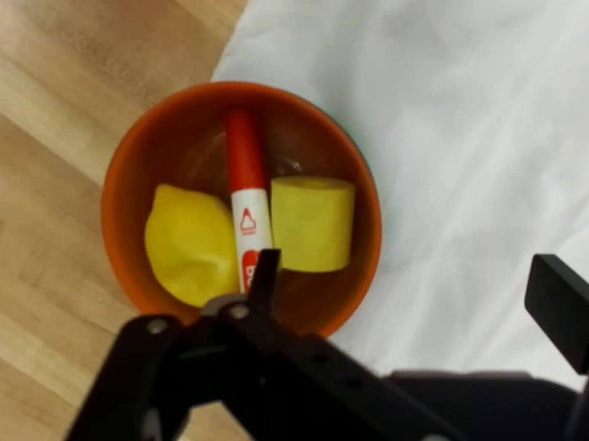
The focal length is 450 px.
- range to point (x=404, y=190) (centimetres): 23.9
- distance camera to point (x=92, y=175) (centimetres): 25.8
- camera range to point (x=355, y=297) (centimetres): 19.8
- line length point (x=276, y=327) to point (x=546, y=285) (centimetres): 9.3
- point-to-point distance point (x=562, y=48)–point (x=92, y=175) (centimetres): 25.6
- farthest of point (x=562, y=48) and point (x=549, y=334): point (x=562, y=48)
- point (x=546, y=285) vs point (x=276, y=327) farther: point (x=546, y=285)
